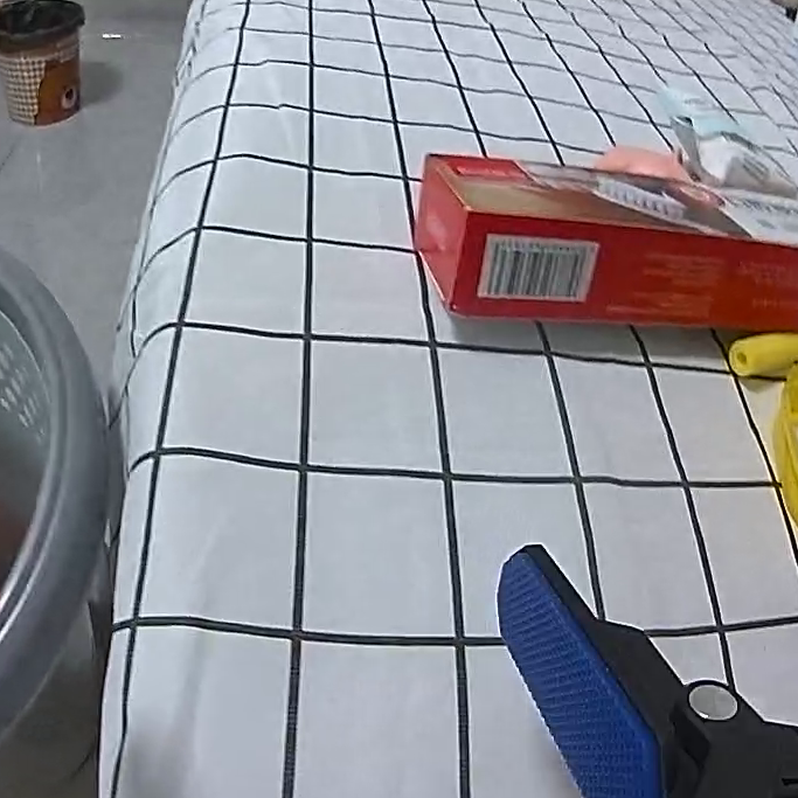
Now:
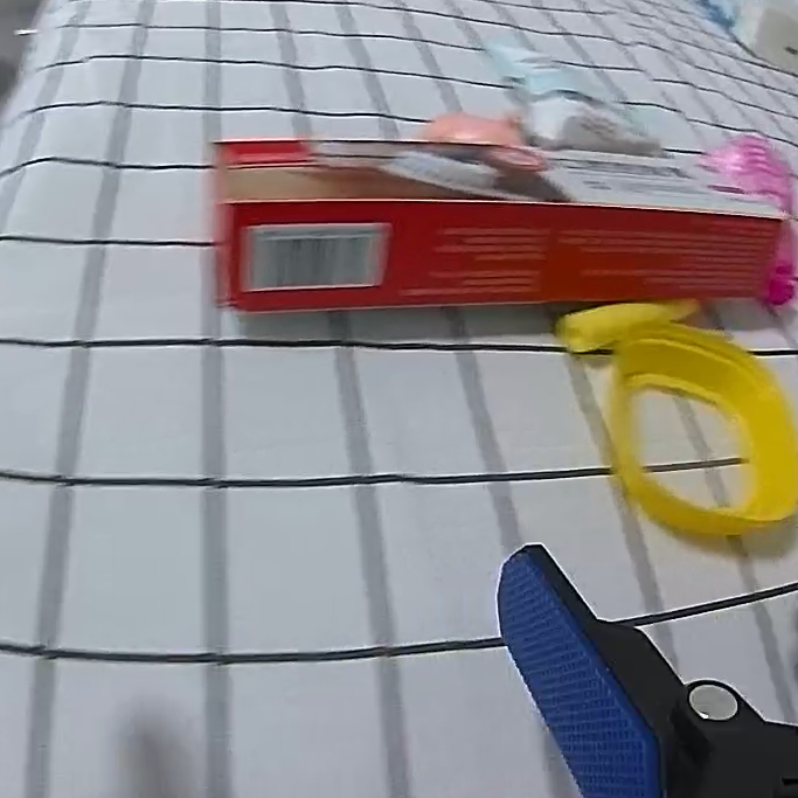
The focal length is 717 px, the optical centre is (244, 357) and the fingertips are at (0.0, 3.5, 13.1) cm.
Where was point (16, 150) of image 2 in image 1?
[203, 145]
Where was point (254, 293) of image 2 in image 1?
[481, 299]
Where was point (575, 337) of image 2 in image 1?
[741, 361]
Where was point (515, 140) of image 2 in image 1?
[684, 175]
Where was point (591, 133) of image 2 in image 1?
[749, 175]
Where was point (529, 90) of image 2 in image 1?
[695, 130]
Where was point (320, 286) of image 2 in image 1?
[539, 298]
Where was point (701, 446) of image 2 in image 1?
out of view
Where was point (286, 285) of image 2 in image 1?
[510, 294]
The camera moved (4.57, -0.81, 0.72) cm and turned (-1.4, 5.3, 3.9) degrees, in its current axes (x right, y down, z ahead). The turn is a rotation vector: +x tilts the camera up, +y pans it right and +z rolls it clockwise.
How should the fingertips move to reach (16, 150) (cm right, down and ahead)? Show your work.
Match in image 1: (203, 145)
Lens distortion: too large to triangulate
Estimated depth ≈ 27.9 cm
Right of the camera ≈ -9.4 cm
Down from the camera ≈ -8.6 cm
From the fingertips = (right, down, depth) - fingertips = (-9.4, -8.6, 27.9) - (0.0, 3.5, 13.1) = (-9.4, -12.1, 14.8) cm
Would closing now pinch that exact spot? no
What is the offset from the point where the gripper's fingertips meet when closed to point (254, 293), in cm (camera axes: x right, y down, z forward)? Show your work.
Match in image 1: (481, 299)
Lens distortion: small
Corrected for the turn = (481, 299) rotated by (1.4, -5.3, -3.9) degrees = (405, 270)
Shift in x = 405 - 254 = 151 px
Pixels from centre = 405 - 244 = 161 px
Depth = (focal length × move right - pixels from centre × move ahead) / shift = (717 × 4.57 - 161 × 0.72) / 151 = (3276.69 - 115.92) / 151 = 3160.77 / 151 = 20.9 cm
Right of the camera = (x - centre x) × depth / focal length = (254 - 244) × 20.9 / 717 = 0.3 cm
Down from the camera = (y - centre y) × depth / focal length = (293 - 357) × 20.9 / 717 = -1.9 cm
From the fingertips = (right, down, depth) - fingertips = (0.3, -1.9, 20.9) - (0.0, 3.5, 13.1) = (0.3, -5.4, 7.8) cm
Would closing now pinch that exact spot? no
